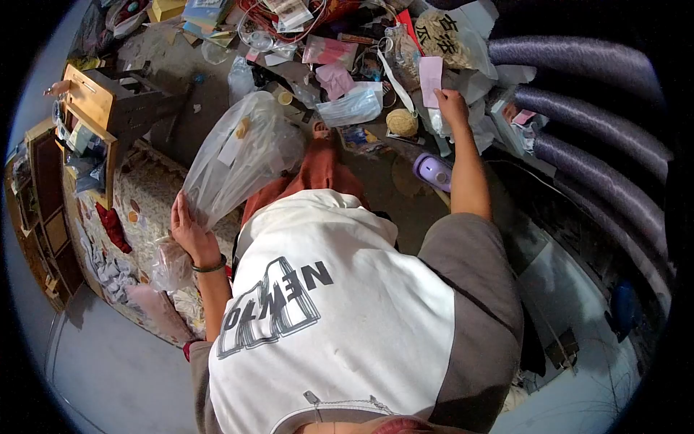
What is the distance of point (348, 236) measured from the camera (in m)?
0.33

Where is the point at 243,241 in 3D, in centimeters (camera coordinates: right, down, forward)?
(-19.2, 5.4, 39.2)

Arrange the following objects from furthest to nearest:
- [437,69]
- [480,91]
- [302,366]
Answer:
[480,91], [437,69], [302,366]

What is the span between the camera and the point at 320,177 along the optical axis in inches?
19.49

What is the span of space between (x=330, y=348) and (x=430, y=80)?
0.58 metres

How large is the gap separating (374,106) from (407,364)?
61.0 cm

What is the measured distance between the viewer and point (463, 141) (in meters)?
0.39

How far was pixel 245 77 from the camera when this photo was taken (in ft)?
3.00

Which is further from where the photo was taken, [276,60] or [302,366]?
[276,60]

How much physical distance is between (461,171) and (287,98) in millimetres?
987

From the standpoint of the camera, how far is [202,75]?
925mm

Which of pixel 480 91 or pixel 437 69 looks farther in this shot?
pixel 480 91

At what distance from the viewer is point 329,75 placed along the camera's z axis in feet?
1.72

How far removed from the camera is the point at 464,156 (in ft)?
1.27

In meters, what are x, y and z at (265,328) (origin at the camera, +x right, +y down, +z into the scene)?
(-0.075, 0.109, 0.181)

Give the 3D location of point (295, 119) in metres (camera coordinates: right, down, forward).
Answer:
(-0.277, -0.529, 1.146)

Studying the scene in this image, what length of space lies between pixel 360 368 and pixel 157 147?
5.138ft

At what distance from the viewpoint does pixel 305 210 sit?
1.199ft

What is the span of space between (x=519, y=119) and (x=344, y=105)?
1.645ft

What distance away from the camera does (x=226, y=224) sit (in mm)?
999

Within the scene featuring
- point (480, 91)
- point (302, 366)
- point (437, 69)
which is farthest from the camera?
point (480, 91)

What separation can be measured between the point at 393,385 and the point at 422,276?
11.6 cm
